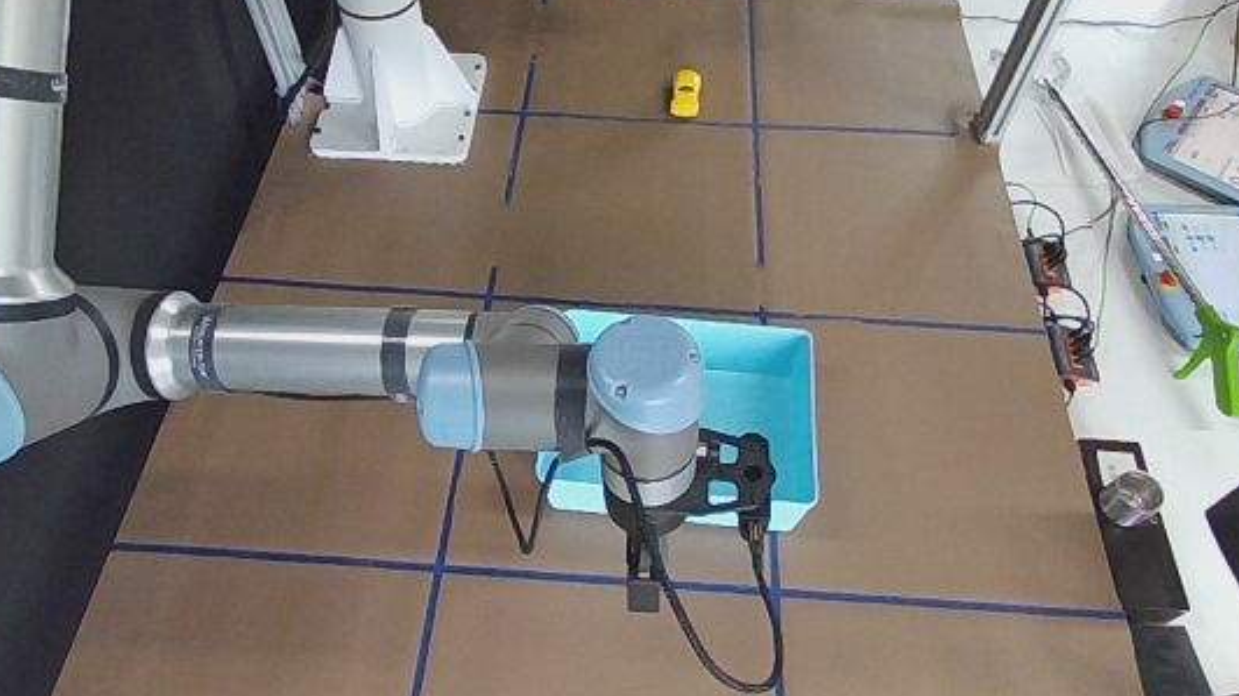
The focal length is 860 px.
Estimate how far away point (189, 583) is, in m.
1.01
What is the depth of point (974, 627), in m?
0.98
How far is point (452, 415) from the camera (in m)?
0.58
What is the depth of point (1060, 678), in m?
0.95
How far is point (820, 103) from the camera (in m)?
1.50
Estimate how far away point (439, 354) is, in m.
0.59
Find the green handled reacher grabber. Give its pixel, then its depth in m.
(1221, 341), 1.231 m
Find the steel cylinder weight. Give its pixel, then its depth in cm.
(1130, 499), 108.4 cm
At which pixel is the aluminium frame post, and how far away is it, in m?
(1049, 22), 1.245 m
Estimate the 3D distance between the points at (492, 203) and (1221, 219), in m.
1.23
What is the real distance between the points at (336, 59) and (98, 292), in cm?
81.0
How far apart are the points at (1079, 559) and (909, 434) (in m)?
0.24
